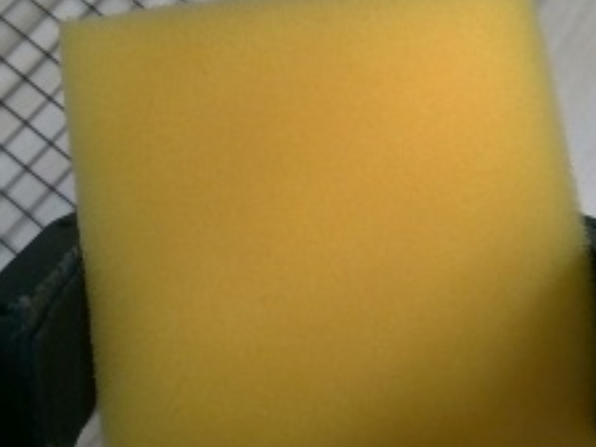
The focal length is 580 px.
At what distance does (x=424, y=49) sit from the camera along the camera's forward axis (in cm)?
8.1

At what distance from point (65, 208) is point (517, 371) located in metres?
0.177

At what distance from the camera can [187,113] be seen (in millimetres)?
78

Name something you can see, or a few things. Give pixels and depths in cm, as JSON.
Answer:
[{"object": "yellow sponge", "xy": [323, 243], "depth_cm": 7.8}]

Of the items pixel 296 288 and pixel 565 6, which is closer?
pixel 296 288

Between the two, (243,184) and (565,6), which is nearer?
(243,184)

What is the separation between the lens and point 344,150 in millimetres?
79

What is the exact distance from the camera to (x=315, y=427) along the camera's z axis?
77mm

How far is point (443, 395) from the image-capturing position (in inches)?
3.09

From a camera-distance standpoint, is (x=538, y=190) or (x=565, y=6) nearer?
(x=538, y=190)

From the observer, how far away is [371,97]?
0.080 meters

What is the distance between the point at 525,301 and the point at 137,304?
0.053m

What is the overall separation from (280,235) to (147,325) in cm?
2.1

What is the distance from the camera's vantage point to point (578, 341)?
0.082m

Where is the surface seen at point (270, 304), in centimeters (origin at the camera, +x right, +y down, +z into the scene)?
(-0.4, 1.1, 7.7)

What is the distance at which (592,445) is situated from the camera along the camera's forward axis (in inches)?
3.26

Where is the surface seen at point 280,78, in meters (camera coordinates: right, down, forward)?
(-0.002, -0.020, 0.079)

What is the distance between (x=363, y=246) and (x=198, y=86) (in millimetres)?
31
